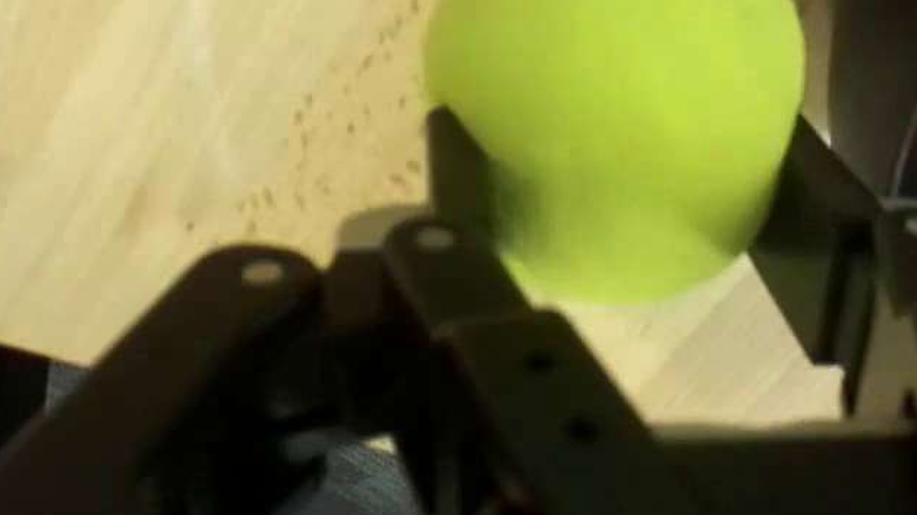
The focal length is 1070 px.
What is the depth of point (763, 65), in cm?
14.7
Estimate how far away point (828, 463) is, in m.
0.09
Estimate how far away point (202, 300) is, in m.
0.11
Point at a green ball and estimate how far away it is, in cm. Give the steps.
Location: (611, 34)
Endpoints: (488, 155), (796, 16)
Size in the image = √((796 - 488)² + (155 - 16)²) = 338 px
Actual size ≈ 4.8 cm
Distance = focal length · actual size / size in the image = 1070 · 4.8 / 338 = 15.2 cm
